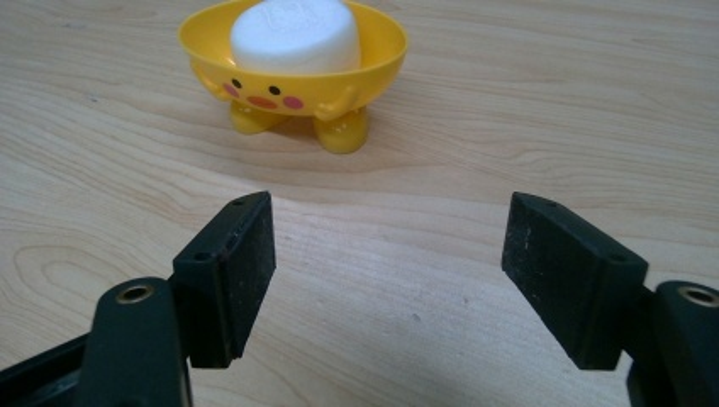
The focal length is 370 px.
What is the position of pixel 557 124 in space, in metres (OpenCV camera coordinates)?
(0.116, -0.046, 0.214)

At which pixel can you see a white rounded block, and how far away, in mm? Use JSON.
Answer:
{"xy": [292, 34], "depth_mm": 172}

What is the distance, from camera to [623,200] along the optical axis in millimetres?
180

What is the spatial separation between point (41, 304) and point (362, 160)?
0.170 metres

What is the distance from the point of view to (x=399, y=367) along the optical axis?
14.3 cm

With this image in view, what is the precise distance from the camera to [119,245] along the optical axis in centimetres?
18.6

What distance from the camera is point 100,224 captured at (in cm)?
19.5

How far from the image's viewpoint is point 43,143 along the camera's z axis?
0.238m

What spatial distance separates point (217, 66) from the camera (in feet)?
0.570

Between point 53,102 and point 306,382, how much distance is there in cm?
27.3

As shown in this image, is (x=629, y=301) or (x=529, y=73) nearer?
(x=629, y=301)

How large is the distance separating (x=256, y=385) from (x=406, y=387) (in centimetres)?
5.8

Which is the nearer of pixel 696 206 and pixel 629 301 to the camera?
pixel 629 301

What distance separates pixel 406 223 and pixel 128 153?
0.176m

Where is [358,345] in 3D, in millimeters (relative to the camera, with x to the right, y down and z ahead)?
(0, 58, 149)

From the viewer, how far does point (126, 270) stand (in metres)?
0.177

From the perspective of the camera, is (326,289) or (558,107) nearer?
(326,289)

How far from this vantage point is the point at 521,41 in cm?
26.7
